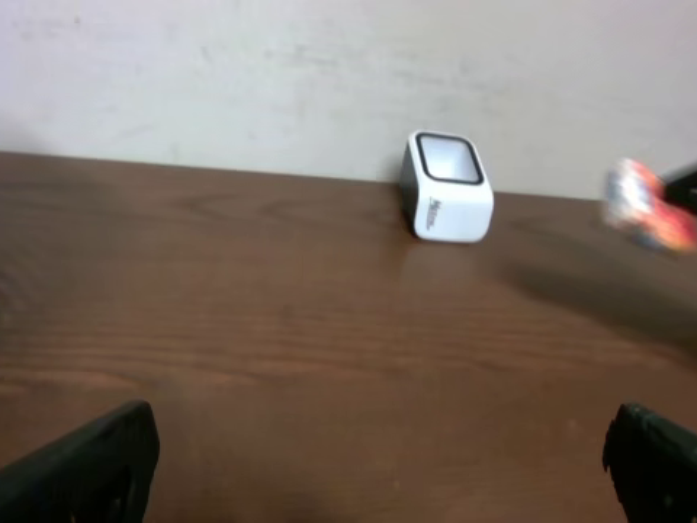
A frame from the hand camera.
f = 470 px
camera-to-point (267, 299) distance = 39 centimeters
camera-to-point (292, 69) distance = 54 centimeters
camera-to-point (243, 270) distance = 42 centimeters
